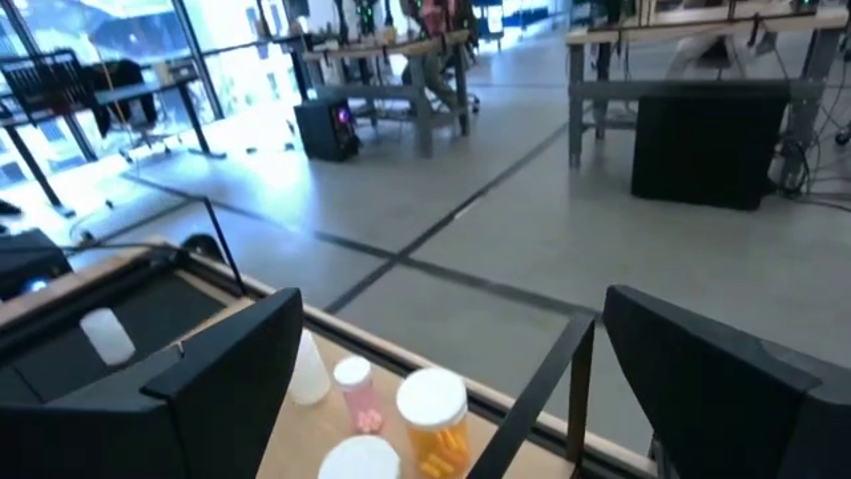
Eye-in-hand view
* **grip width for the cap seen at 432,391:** 0.05 meters
